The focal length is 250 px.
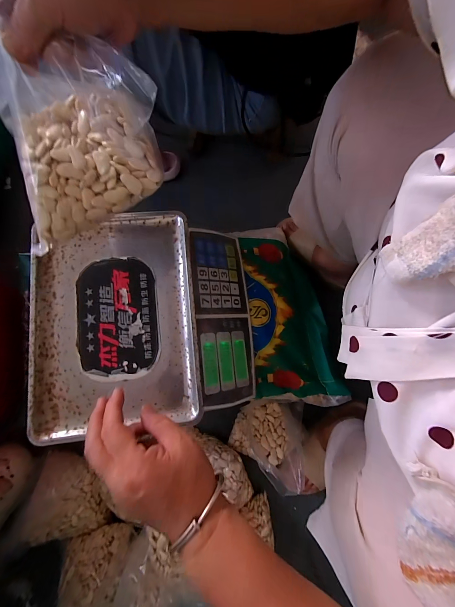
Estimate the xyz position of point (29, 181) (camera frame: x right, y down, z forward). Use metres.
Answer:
(-0.195, -0.120, 0.248)

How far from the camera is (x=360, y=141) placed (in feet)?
0.986

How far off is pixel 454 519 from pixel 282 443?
0.434 m

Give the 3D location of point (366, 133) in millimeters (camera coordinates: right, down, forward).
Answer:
(163, -200, 296)

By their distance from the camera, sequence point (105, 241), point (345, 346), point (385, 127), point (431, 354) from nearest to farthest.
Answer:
point (431, 354) < point (345, 346) < point (385, 127) < point (105, 241)

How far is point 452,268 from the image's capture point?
149 mm

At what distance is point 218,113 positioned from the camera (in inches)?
20.10

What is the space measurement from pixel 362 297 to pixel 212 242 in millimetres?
278

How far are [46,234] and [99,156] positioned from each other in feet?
0.329

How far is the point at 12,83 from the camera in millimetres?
223

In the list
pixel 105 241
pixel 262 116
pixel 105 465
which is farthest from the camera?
pixel 262 116

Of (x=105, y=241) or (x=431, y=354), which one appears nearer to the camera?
(x=431, y=354)

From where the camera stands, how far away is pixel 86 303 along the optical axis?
0.391 m

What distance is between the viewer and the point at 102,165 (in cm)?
25.3

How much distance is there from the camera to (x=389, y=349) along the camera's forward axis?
194 millimetres

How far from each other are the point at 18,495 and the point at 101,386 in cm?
41.8

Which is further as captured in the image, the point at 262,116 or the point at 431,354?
the point at 262,116

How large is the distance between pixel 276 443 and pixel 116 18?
670mm

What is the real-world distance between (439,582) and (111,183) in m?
0.399

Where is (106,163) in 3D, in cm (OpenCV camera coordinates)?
(-12.2, -14.1, 25.3)

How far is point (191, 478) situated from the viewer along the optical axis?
0.649ft

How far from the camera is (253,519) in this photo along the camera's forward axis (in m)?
0.516

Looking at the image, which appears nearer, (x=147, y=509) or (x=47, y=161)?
(x=147, y=509)
